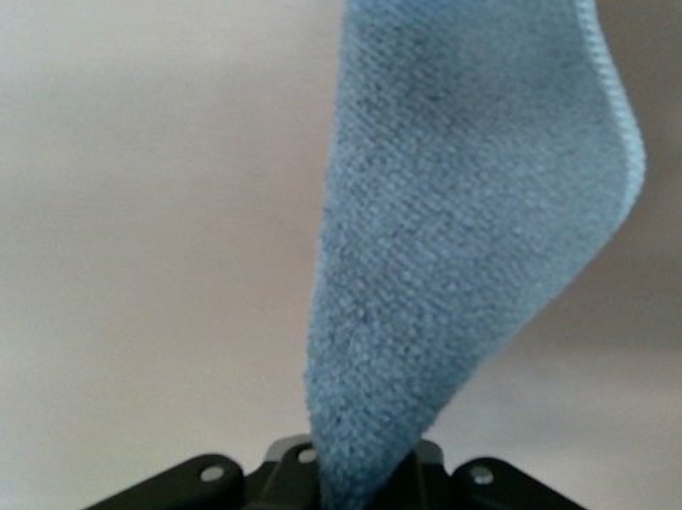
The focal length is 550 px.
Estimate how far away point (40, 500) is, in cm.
37.8
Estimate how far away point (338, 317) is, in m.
0.138
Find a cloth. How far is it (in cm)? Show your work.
Location: (486, 171)
Endpoints: (326, 198), (613, 231)
Size in the image = √((613 − 326)² + (231 − 198)²) = 289 px
Real size ≈ 8.4 cm
Depth = focal length × real size / size in the image = 550 × 8.4 / 289 = 16.0 cm
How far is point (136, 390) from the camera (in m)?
0.293
